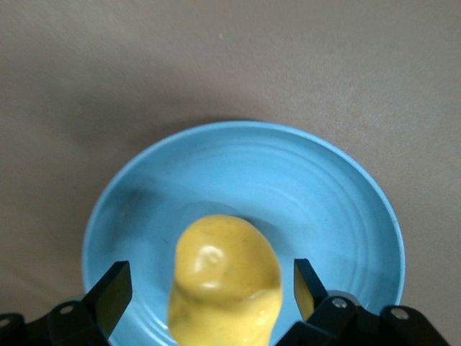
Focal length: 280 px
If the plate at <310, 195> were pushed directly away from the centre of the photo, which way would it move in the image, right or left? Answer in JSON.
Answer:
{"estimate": "right"}
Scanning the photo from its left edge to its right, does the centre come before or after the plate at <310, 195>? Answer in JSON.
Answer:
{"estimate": "before"}
